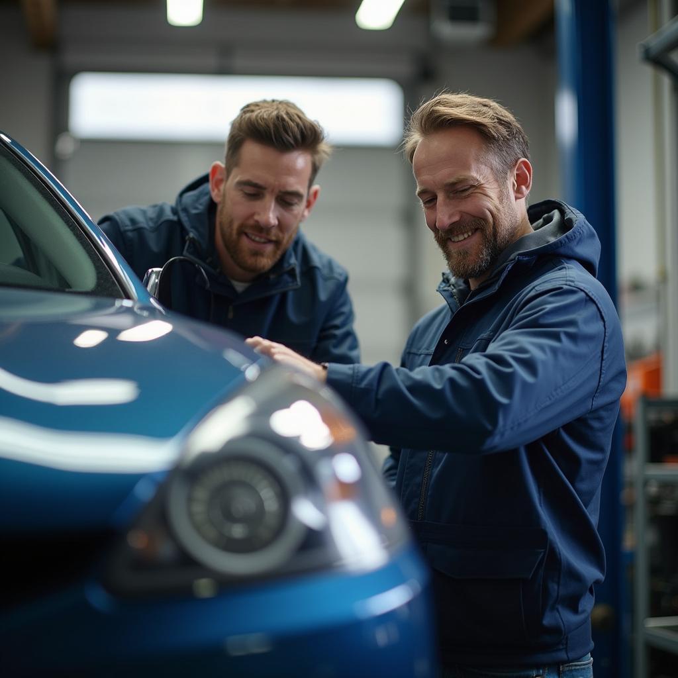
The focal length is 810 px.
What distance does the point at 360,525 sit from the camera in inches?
28.0

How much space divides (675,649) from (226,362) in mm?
3050

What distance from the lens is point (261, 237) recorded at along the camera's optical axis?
2.22 m

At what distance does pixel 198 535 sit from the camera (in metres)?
0.66

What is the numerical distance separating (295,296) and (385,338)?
23.9 ft

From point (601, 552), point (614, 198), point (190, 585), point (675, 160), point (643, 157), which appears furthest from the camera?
point (643, 157)

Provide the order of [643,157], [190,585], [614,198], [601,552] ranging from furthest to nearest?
[643,157]
[614,198]
[601,552]
[190,585]

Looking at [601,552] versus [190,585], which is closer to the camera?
[190,585]

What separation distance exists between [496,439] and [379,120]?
894 centimetres

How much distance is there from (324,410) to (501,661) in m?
0.82

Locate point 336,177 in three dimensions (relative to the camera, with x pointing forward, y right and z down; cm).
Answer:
(963, -3, -191)

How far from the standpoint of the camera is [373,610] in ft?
2.18

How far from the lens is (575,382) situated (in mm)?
1338

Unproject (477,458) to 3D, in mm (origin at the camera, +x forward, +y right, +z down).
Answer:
(1423, 242, 209)

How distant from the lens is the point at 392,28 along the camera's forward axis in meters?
10.0

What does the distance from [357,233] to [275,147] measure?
24.5 feet

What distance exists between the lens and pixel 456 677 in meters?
1.44

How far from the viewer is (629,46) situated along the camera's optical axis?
9.04 meters

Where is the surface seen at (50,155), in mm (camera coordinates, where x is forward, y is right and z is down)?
(9305, -3295, -2099)

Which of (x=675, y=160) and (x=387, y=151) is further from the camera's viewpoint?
(x=387, y=151)

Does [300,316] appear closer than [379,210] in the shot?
Yes

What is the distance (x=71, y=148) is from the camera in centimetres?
931

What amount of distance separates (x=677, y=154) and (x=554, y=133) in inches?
223
